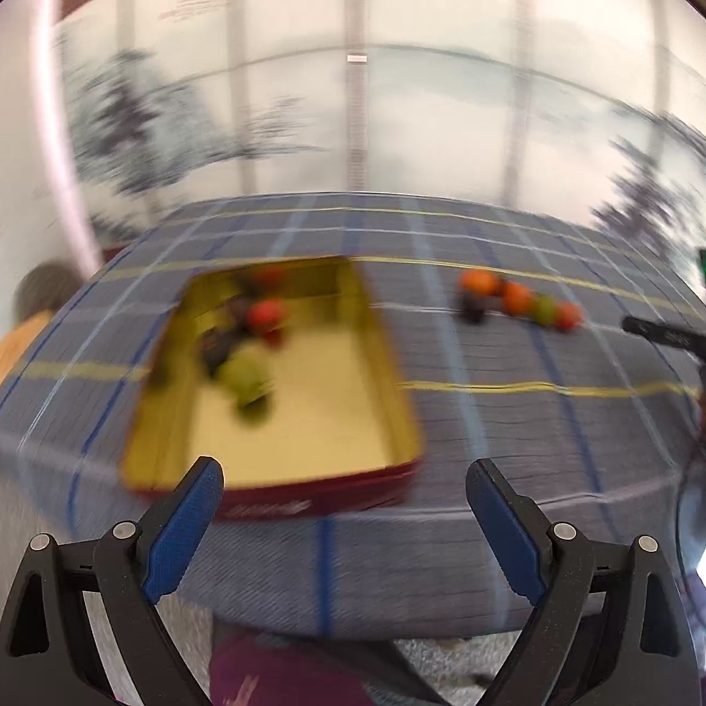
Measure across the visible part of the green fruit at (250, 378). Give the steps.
True span ≈ 4.1 cm
Opposite edges: (231, 354), (264, 396)
Span in pixels = √((264 - 231)² + (396 - 354)²) = 53 px
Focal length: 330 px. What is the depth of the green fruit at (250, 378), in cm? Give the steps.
Depth = focal length × true span / span in pixels = 330 × 4.1 / 53 = 25.5 cm
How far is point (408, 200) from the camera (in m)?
0.64
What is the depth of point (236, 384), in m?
0.24
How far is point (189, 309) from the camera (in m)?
0.31
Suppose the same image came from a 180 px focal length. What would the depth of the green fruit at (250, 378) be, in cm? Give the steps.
Depth = focal length × true span / span in pixels = 180 × 4.1 / 53 = 13.9 cm
